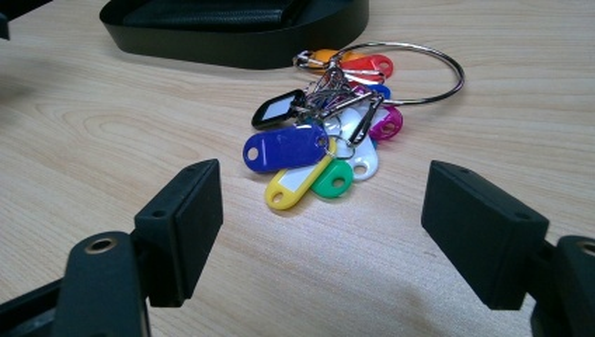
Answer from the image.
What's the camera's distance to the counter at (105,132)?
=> Somewhere near 22.4 cm.
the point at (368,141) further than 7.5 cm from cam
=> yes
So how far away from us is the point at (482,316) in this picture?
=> Roughly 10.7 cm.
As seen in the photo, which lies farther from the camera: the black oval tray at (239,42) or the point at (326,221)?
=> That's the black oval tray at (239,42).
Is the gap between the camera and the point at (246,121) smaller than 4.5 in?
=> no
